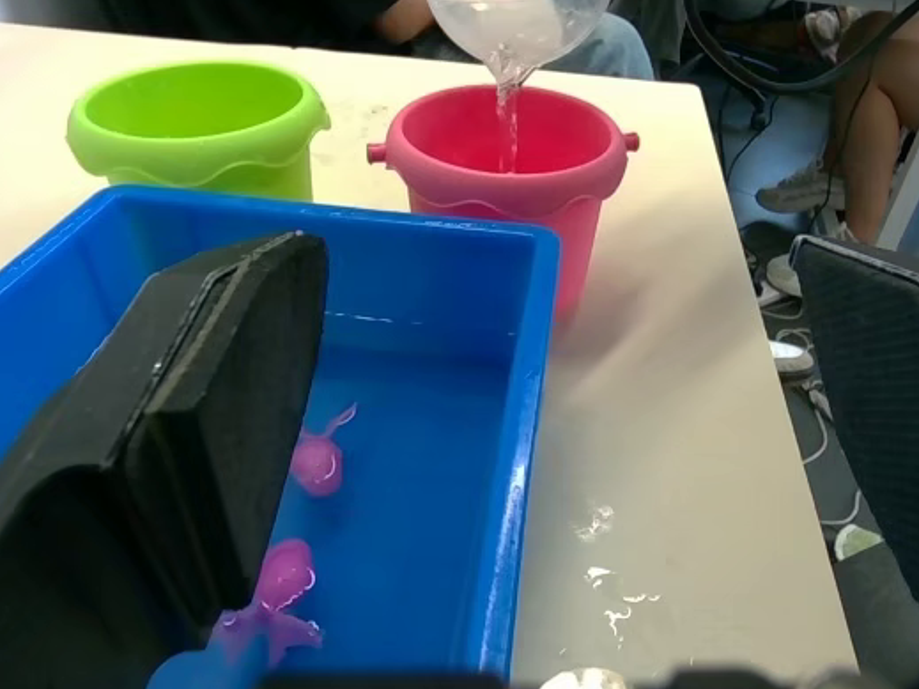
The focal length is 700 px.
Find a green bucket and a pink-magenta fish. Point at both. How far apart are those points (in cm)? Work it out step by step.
Green bucket: at (250, 139), depth ~ 30.4 cm
Pink-magenta fish: at (317, 457), depth ~ 24.5 cm
Offset in the image plane ~ 13.5 cm
Depth offset = 30.4 - 24.5 = 5.9 cm
Total distance = sqrt(offset in the image plane**2 + depth offset**2) = sqrt(13.5**2 + 5.9**2) = 14.7 cm
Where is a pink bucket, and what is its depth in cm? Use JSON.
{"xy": [443, 144], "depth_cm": 35.5}
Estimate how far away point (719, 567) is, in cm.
24.0
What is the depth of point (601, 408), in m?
0.305
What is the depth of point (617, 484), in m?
0.269
